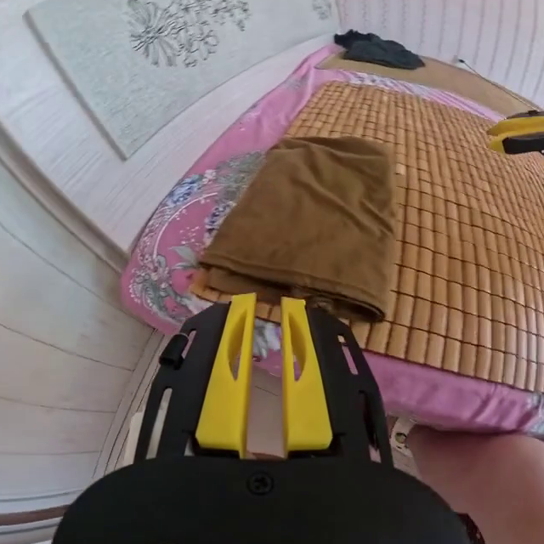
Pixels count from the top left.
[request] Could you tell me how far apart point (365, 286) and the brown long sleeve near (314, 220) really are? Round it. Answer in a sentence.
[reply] Measured in 3D, the distance from point (365, 286) to the brown long sleeve near (314, 220) is 13 centimeters.
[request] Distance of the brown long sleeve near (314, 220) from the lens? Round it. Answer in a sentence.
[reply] The depth of the brown long sleeve near (314, 220) is 38 centimeters.
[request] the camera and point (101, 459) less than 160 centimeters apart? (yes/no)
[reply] yes
